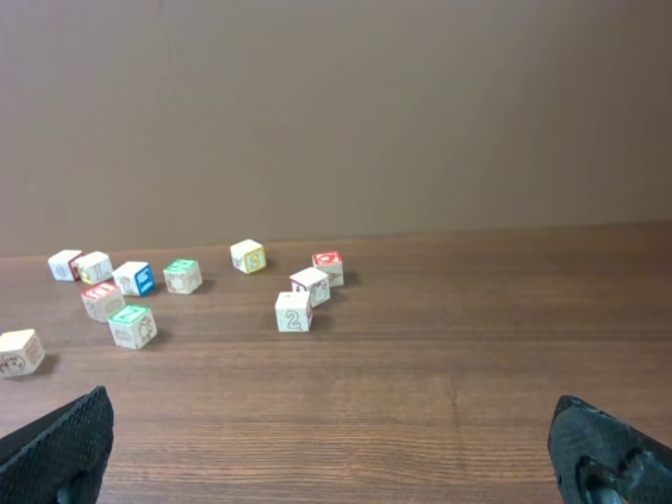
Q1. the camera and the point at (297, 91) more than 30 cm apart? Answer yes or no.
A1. yes

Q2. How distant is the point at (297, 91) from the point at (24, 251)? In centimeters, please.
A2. About 47.1 cm, straight-line.

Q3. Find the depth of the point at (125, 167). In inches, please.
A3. 23.6 in.

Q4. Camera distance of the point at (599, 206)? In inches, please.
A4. Roughly 23.6 in from the viewpoint.

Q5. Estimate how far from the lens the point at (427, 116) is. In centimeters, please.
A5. 55.7 cm, roughly.

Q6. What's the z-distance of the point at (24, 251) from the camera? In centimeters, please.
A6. 66.2 cm from the camera.

